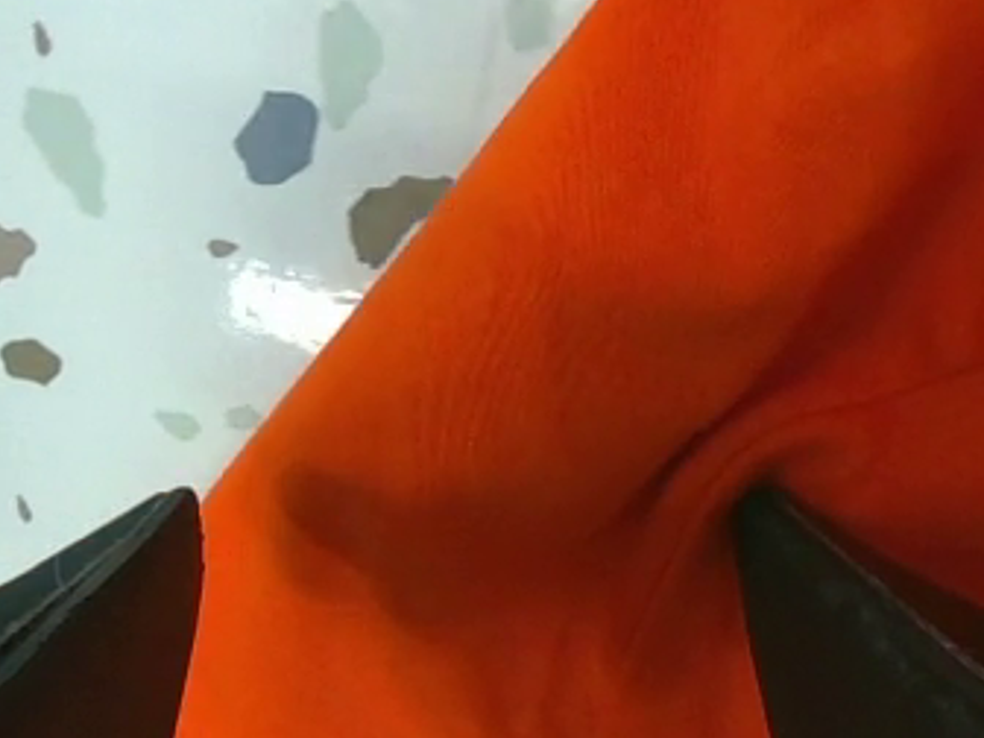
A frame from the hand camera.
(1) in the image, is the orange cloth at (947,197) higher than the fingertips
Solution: yes
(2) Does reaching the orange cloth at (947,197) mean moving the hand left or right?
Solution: right
